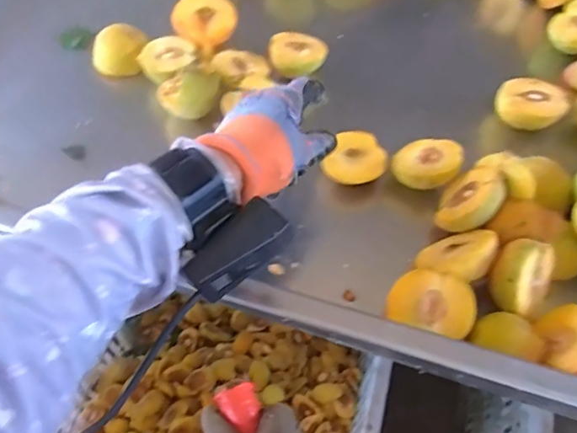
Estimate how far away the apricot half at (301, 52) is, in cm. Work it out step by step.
Endpoints: (267, 53), (328, 53)
Actual size ≈ 6.8 cm
Size in the image = 328 - 267 = 61 px
Focal length ≈ 490 px
Distance from the camera = focal length · actual size / size in the image = 490 · 6.8 / 61 = 54.6 cm
